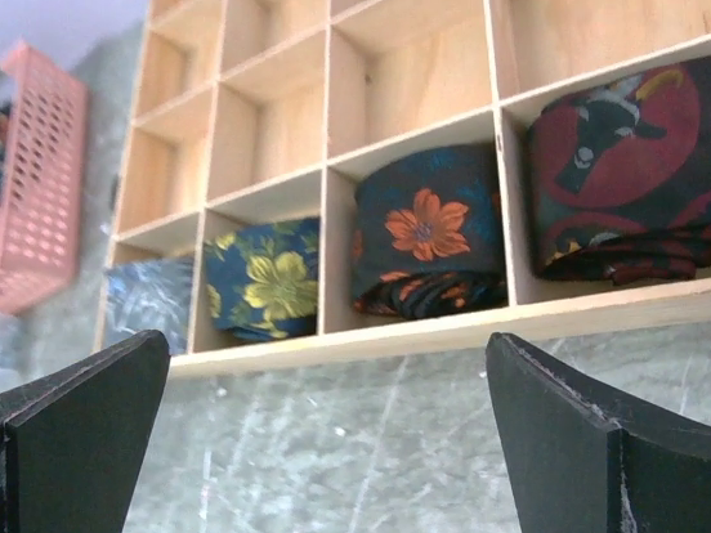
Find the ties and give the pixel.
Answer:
[429, 232]

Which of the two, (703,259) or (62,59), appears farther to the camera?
(62,59)

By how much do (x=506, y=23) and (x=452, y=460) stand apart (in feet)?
0.84

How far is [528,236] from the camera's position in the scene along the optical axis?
279 mm

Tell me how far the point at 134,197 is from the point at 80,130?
0.23 meters

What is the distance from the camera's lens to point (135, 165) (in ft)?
1.60

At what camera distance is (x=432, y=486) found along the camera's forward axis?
0.30 meters

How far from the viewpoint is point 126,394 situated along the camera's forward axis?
0.404ft

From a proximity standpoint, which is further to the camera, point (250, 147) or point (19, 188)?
point (19, 188)

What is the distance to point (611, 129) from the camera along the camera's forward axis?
240mm

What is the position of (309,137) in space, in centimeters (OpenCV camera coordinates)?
(-3.5, -9.9, 42.7)

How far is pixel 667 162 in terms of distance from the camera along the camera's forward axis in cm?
22.6

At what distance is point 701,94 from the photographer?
22.5cm

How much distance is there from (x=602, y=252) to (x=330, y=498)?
8.25 inches

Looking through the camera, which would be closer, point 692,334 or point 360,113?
point 692,334

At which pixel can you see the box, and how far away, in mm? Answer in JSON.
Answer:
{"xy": [564, 313], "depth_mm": 242}

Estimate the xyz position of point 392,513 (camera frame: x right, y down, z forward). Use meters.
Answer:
(0.020, 0.138, 0.309)

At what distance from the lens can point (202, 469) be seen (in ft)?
1.31

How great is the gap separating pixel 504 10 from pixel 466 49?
0.04 meters
